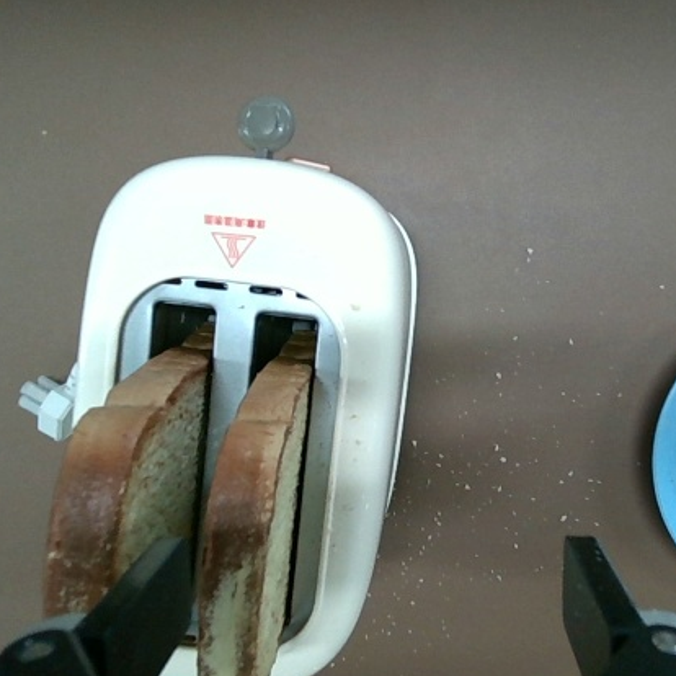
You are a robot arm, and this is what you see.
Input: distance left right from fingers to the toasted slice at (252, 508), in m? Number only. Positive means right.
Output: -0.037
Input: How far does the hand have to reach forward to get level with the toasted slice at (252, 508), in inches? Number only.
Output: 0.6
